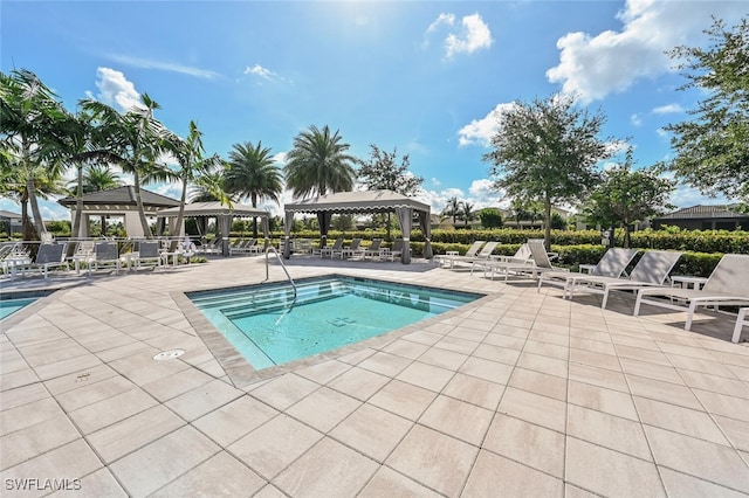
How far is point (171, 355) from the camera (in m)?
3.334
